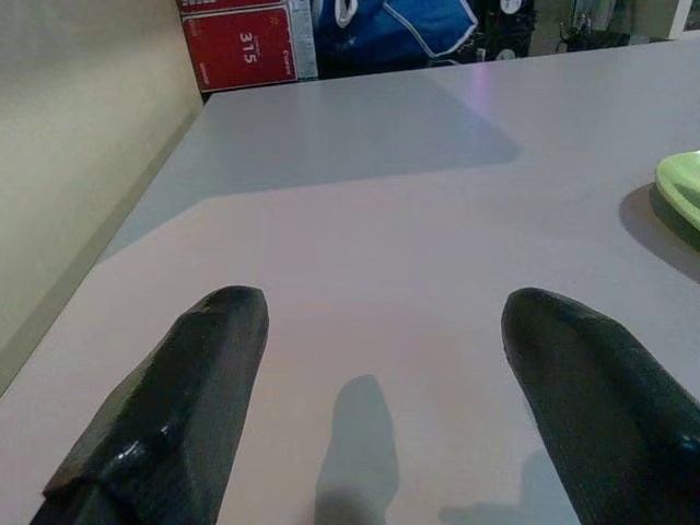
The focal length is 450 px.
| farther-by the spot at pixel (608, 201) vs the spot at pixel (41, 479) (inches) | 4.8 |
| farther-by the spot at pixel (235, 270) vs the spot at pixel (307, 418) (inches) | 3.4 |
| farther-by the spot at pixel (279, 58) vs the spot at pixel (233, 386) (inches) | 23.9 |
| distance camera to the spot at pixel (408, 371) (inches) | 6.9 |
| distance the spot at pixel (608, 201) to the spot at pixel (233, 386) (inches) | 10.6 |
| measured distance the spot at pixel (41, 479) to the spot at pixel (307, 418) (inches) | 3.6 |
